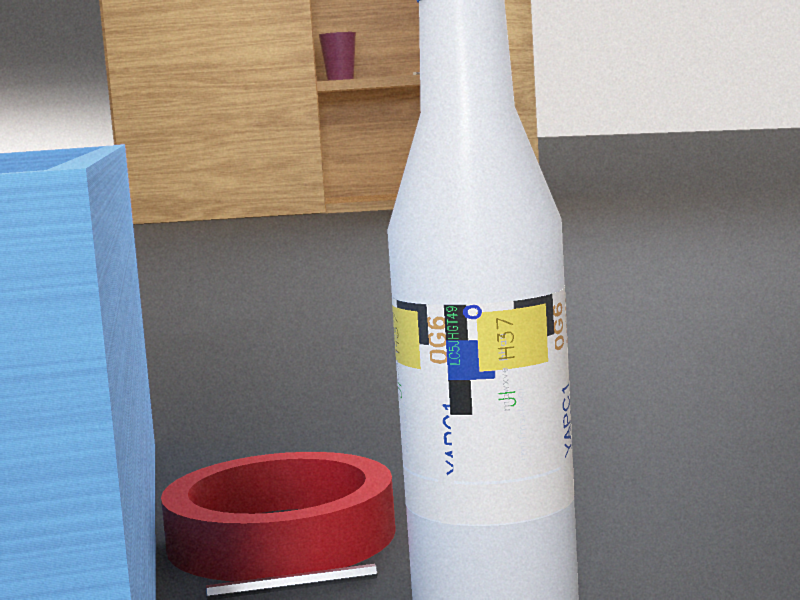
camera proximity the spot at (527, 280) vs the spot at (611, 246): spot at (527, 280)
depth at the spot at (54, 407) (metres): 0.29
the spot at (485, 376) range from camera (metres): 0.40
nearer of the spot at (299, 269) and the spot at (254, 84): spot at (299, 269)
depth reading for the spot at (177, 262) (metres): 1.61
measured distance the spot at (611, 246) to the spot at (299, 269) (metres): 0.38
